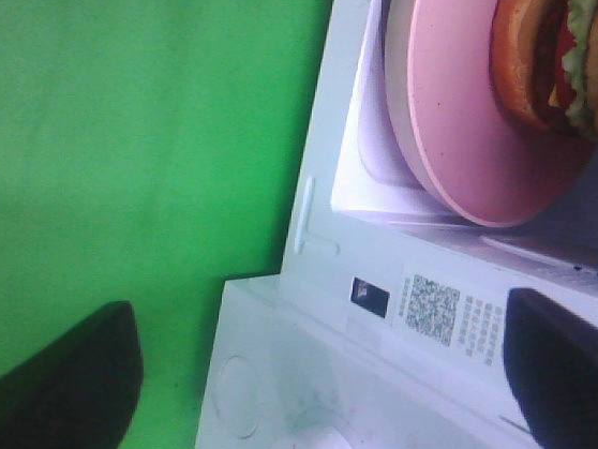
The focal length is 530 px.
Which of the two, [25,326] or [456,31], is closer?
[25,326]

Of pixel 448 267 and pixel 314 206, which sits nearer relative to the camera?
pixel 448 267

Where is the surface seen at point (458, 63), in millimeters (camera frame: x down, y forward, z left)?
(-87, 283, -86)

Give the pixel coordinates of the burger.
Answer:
(571, 41)

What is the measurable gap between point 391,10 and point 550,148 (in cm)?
16.4

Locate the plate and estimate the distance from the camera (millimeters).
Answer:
(456, 117), 294 millimeters

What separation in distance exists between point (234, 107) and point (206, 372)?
141mm

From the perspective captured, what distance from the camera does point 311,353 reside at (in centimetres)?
21.3

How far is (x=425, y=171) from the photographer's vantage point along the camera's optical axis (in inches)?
9.77

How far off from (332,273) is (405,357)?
58 millimetres

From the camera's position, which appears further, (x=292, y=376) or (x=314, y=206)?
(x=314, y=206)

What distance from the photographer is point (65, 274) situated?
0.233m

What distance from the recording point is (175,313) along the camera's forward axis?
272mm

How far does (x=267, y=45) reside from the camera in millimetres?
260

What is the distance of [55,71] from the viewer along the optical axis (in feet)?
0.677

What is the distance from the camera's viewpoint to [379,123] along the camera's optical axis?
0.266 meters

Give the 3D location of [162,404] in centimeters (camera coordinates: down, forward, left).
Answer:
(9.1, 28.3, 6.9)

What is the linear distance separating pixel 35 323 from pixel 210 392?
8.4 centimetres

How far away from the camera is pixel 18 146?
20.7 centimetres
